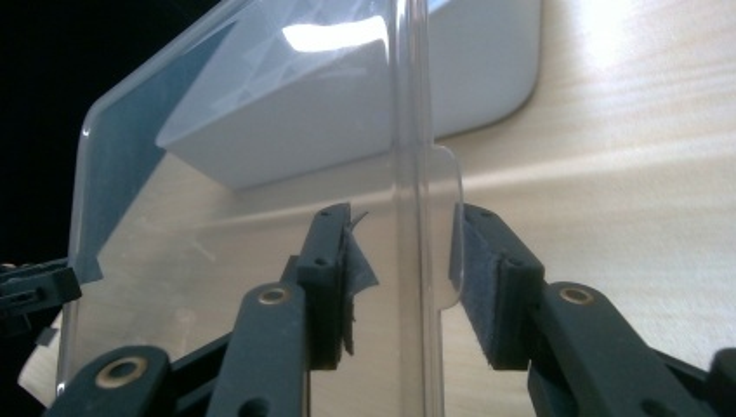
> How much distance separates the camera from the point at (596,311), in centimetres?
6.5
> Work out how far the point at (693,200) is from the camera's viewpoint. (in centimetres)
14.2
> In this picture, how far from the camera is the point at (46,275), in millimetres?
261
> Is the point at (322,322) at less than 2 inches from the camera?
No.
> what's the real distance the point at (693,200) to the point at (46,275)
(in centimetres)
37.1
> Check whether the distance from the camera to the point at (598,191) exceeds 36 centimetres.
No.
